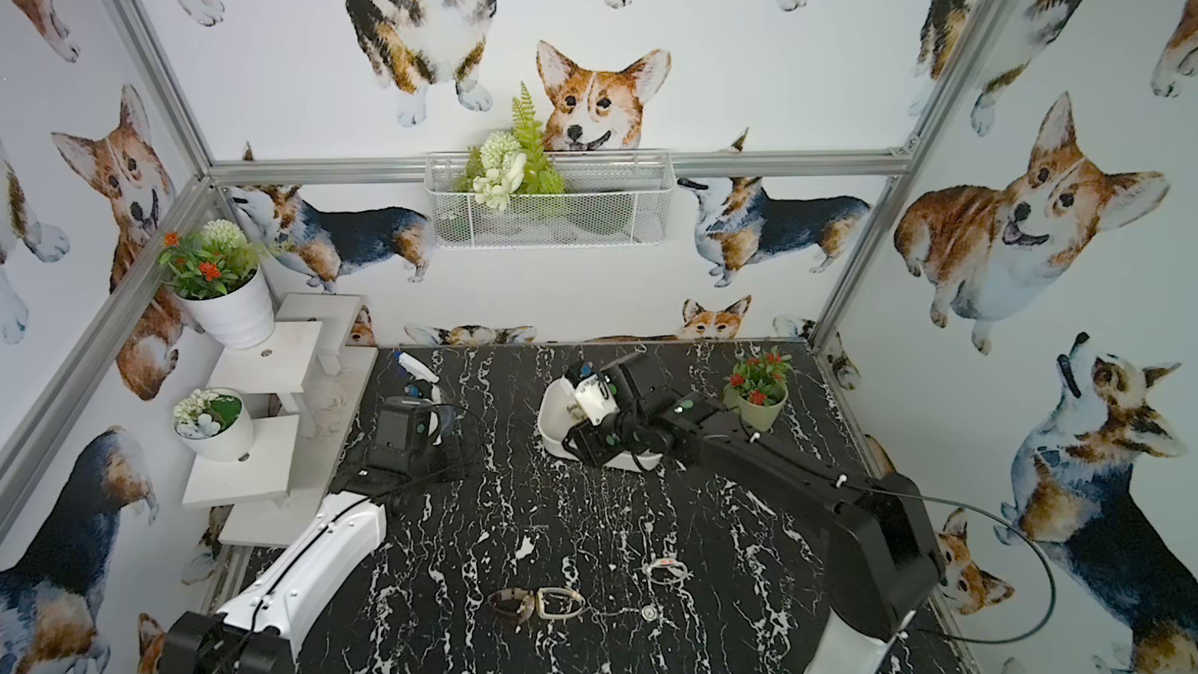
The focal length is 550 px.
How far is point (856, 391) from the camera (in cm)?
117.3
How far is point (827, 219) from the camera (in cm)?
106.1
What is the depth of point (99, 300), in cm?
71.5
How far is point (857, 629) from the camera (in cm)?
51.5
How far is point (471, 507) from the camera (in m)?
0.99
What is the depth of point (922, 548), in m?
0.50
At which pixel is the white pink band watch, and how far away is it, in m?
(660, 571), 0.910 m
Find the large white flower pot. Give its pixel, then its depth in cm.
(218, 270), 82.1 cm
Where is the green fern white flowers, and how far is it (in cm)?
(504, 165), 80.9 cm
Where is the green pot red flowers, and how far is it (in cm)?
(756, 389), 100.9 cm
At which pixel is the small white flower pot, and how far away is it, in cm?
(216, 423), 80.9 cm
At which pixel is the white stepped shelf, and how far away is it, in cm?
(271, 494), 82.7 cm
